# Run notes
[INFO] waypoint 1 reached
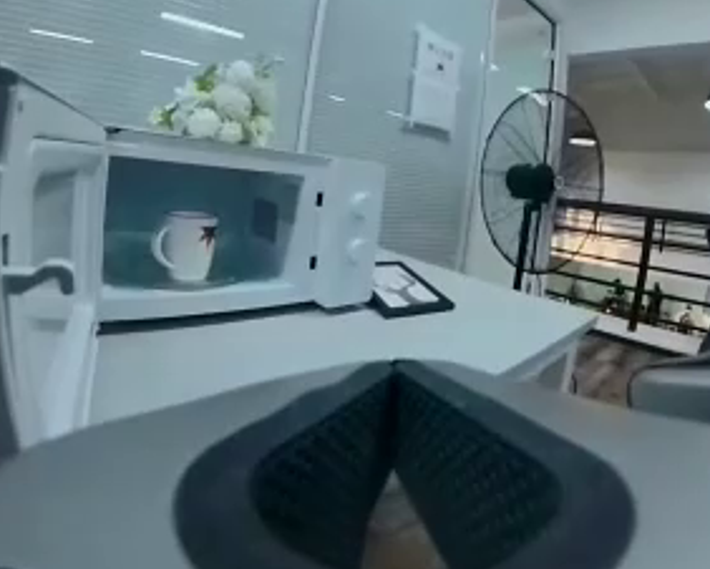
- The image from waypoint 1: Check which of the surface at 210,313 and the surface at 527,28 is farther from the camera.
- the surface at 527,28
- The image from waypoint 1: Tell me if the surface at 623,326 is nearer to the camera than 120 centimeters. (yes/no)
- no
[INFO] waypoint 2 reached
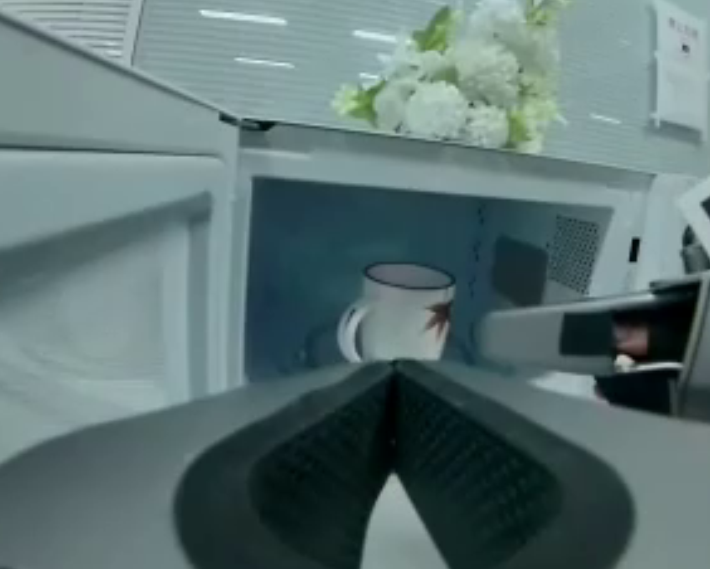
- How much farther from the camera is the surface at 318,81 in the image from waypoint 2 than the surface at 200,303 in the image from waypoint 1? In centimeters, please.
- 30.0 centimeters
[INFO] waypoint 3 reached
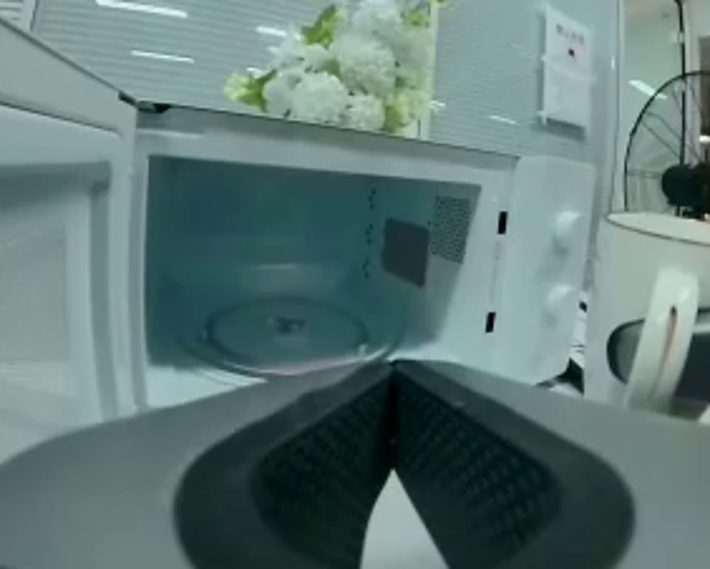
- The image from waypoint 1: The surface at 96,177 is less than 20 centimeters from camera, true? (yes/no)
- no
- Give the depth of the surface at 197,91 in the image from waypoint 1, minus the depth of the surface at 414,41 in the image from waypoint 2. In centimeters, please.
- 21.4 centimeters
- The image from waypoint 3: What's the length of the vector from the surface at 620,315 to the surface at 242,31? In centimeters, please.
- 98.4 centimeters
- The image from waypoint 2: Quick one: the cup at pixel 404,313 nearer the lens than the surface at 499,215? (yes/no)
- yes
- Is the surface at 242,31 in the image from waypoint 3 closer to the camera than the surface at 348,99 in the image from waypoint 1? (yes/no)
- yes
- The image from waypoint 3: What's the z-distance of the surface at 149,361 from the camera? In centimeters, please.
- 32.3 centimeters
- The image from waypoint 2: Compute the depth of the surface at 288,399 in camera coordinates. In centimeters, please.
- 9.2 centimeters
